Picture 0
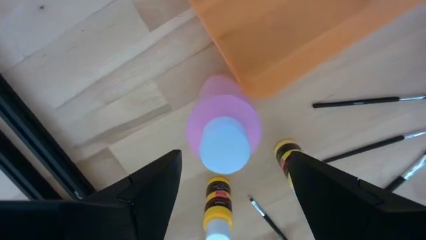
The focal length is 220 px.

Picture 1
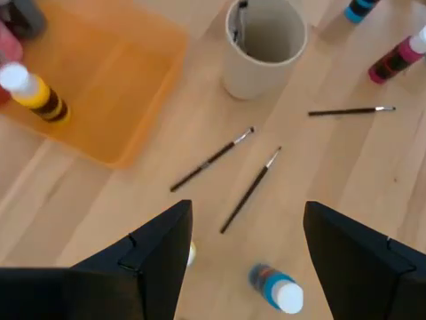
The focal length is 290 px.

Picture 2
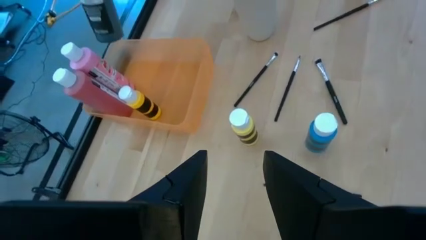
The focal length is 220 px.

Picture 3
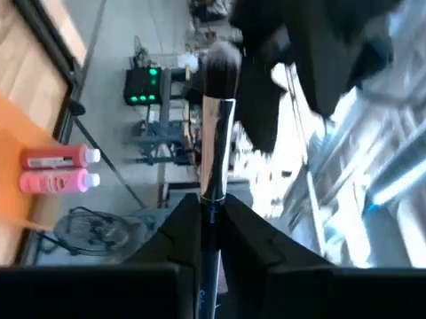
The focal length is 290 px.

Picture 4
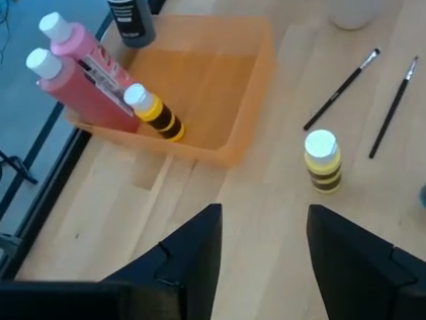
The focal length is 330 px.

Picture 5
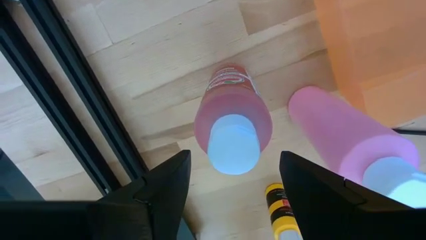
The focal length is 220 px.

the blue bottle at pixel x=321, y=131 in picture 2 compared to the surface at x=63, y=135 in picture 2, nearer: the blue bottle at pixel x=321, y=131 in picture 2
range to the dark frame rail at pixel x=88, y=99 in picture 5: 26 centimeters
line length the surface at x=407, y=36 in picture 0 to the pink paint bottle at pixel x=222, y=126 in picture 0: 27 centimeters
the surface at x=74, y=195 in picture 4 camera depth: 49 centimeters
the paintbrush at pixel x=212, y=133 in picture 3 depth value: 9 centimeters
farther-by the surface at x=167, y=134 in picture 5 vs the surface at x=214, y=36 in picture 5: 5 centimeters
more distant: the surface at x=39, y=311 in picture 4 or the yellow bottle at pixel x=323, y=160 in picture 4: the yellow bottle at pixel x=323, y=160 in picture 4
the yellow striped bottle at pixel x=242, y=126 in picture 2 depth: 31 centimeters
